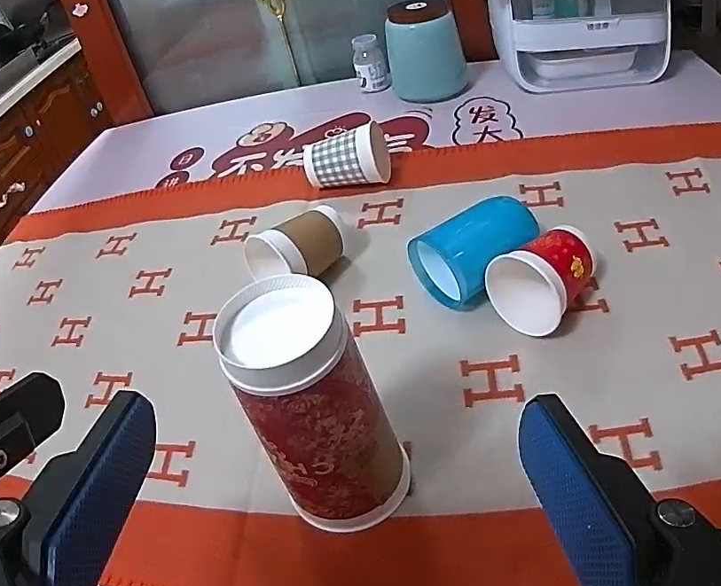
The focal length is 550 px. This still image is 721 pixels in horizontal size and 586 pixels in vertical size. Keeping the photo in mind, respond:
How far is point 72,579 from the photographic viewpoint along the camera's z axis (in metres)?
0.076

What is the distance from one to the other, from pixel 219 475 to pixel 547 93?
66.9 cm

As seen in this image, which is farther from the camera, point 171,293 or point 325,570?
point 171,293

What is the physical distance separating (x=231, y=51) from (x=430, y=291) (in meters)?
0.711

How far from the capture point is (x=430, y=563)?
32.4 cm

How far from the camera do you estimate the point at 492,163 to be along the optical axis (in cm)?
62.8

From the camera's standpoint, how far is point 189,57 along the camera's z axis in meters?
0.951

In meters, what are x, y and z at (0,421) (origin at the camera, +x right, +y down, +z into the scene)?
(-0.098, 0.037, 0.123)

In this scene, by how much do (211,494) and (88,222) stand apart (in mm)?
531

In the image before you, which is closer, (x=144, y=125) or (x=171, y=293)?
(x=171, y=293)

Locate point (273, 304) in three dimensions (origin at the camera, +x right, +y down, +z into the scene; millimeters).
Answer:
(-45, 6, 280)

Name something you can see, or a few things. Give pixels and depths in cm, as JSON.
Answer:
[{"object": "tall red patterned paper cup", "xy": [321, 416], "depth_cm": 27.3}]

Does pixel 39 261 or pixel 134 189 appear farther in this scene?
pixel 134 189

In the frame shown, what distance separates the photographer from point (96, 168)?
0.888 m

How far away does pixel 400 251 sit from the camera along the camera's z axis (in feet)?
1.802

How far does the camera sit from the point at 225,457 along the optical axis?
41.5 cm

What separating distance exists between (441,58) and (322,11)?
290 mm

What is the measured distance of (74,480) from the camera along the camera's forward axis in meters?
0.088
